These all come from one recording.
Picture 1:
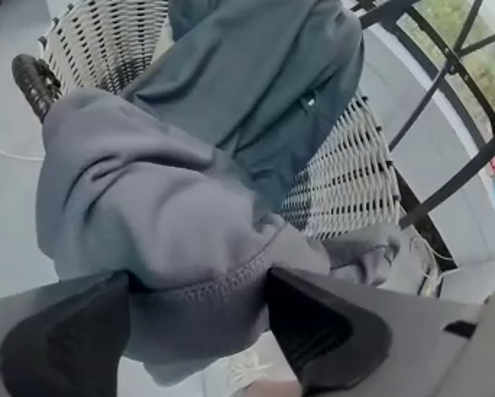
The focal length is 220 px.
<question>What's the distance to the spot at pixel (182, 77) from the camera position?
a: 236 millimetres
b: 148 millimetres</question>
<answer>a</answer>
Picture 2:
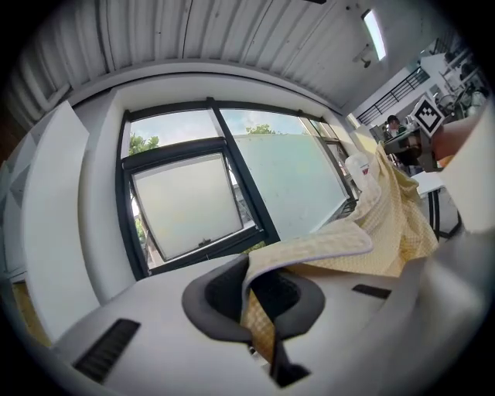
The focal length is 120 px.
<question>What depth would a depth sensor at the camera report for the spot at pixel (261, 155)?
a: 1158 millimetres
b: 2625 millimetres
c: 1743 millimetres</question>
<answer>a</answer>
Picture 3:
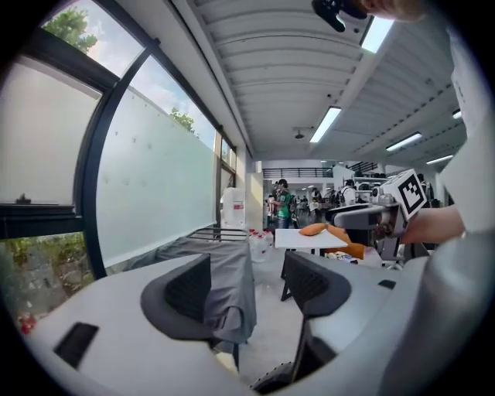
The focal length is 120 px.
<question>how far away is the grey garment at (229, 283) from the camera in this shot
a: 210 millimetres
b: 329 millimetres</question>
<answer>b</answer>
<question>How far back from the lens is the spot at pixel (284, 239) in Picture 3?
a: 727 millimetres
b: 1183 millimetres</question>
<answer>b</answer>
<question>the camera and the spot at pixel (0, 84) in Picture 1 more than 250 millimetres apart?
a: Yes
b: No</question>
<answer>a</answer>
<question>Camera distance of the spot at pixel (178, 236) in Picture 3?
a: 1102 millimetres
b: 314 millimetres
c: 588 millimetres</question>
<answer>a</answer>
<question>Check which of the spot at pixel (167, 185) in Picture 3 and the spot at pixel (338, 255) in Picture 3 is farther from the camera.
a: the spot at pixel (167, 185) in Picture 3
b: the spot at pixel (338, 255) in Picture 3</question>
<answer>b</answer>
